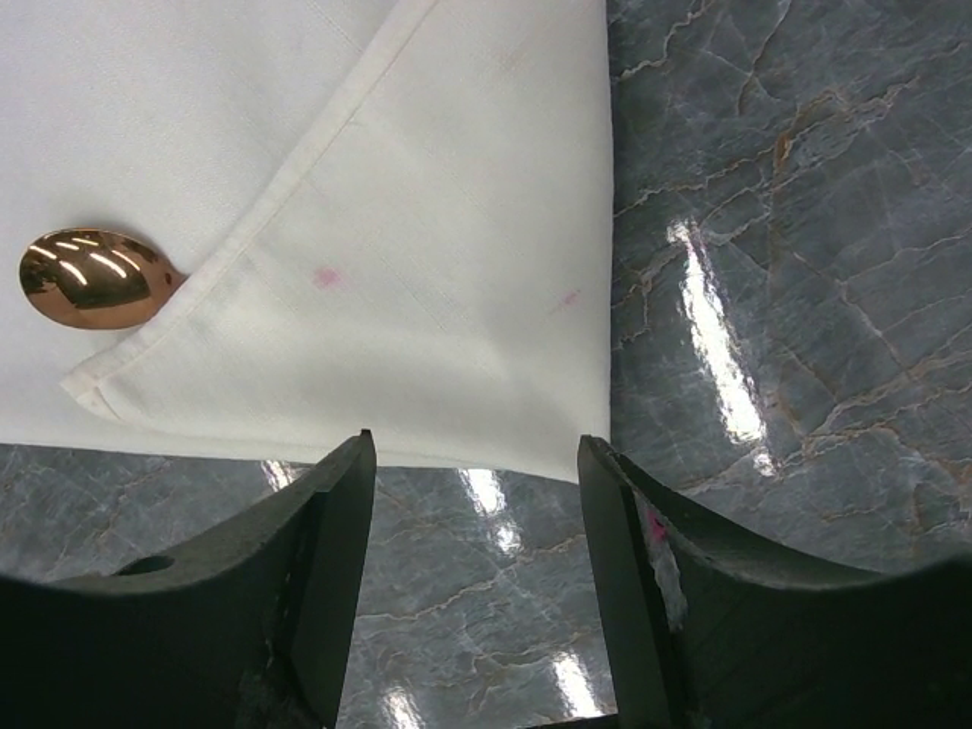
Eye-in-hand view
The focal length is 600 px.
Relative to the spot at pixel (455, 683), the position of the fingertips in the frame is higher.
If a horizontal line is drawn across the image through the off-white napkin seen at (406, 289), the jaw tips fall below it.
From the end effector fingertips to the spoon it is 0.18 meters.
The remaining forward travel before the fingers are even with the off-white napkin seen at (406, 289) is 0.08 meters.
